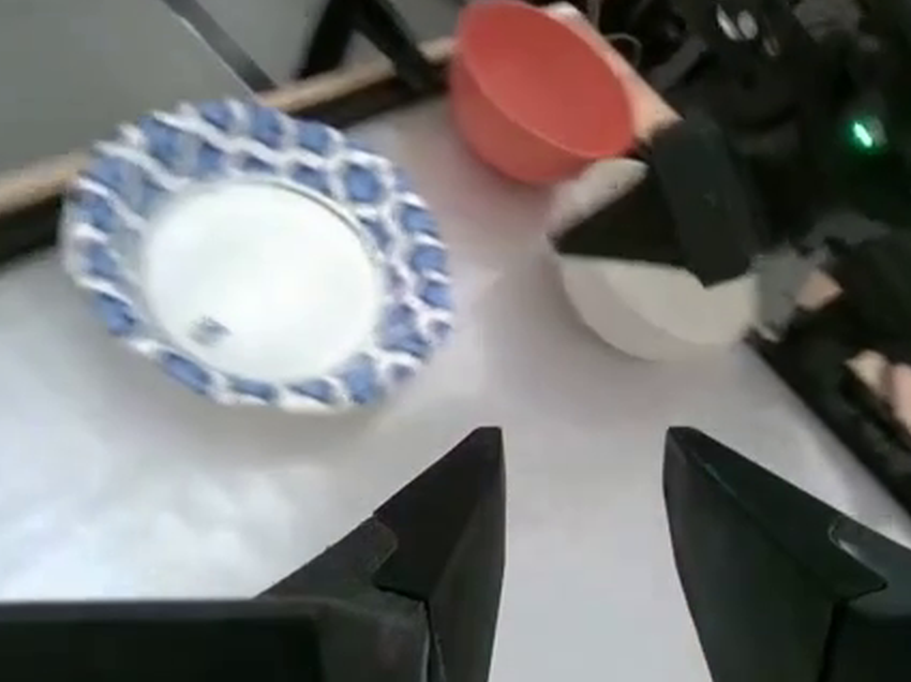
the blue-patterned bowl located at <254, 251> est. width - 181 millimetres
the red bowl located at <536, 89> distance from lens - 544 millimetres
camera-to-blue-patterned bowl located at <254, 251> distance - 383 millimetres
